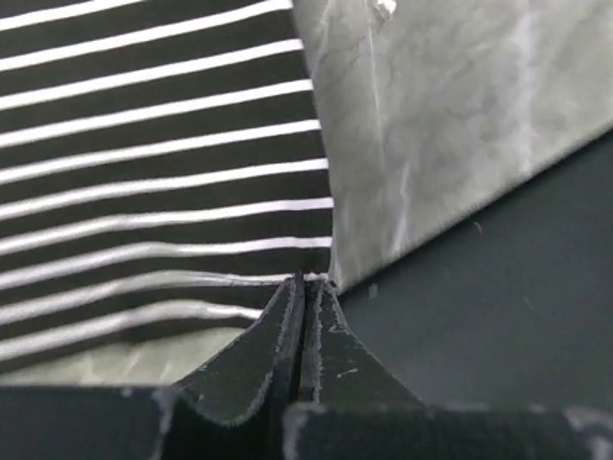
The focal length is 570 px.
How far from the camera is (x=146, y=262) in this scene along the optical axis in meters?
0.18

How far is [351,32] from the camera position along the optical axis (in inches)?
6.72

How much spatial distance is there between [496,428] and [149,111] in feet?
0.49

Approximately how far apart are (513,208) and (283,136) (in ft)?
0.28

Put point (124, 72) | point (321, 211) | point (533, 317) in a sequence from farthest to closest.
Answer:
1. point (533, 317)
2. point (321, 211)
3. point (124, 72)

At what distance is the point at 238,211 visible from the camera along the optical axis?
176 mm

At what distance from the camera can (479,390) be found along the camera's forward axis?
212 millimetres

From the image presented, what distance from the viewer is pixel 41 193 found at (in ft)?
0.55

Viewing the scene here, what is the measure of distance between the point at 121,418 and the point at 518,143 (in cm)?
18.1

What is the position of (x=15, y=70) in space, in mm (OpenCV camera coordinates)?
(-78, -43, 156)

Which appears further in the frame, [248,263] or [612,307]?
[612,307]

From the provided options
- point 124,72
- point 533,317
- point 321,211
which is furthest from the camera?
point 533,317

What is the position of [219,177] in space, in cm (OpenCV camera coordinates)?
(-2.6, -1.6, 17.1)

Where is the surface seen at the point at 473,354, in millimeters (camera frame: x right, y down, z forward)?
(62, 46, 207)

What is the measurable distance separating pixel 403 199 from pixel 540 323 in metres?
0.07

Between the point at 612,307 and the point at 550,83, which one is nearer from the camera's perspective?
the point at 550,83

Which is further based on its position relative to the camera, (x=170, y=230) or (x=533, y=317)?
(x=533, y=317)

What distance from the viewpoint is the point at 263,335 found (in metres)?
0.10

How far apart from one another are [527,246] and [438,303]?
38mm

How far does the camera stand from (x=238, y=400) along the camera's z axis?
0.243 feet

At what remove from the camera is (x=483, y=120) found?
18.5 cm

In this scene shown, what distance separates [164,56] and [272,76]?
0.03 m

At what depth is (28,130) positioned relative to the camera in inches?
6.34
